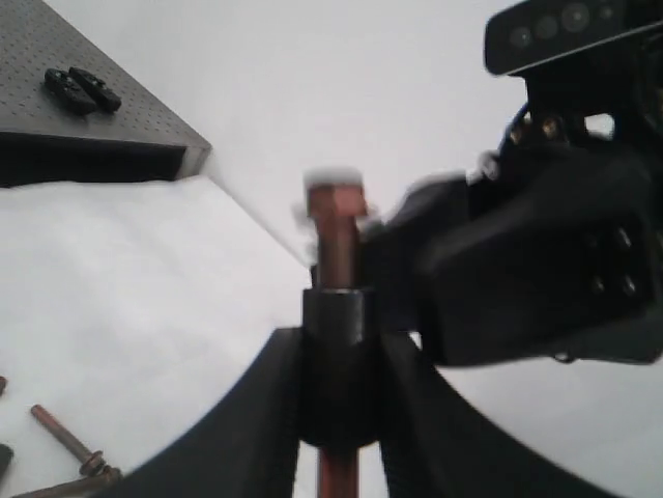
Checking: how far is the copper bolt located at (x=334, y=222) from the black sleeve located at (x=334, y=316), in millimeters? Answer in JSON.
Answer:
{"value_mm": 22}
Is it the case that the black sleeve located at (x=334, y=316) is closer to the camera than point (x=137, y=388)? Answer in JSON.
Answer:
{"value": true}
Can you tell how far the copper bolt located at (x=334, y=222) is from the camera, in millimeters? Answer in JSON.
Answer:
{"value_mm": 117}
